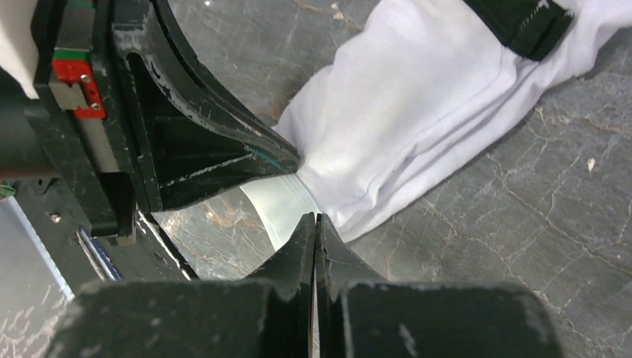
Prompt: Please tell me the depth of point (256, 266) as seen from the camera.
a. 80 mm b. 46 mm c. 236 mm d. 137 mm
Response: c.

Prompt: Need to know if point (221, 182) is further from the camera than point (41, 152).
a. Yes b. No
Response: a.

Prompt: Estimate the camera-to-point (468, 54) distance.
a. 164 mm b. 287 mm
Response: a.

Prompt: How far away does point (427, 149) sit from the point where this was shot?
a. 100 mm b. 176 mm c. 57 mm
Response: b.

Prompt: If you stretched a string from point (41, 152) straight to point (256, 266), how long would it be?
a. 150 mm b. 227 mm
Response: a.

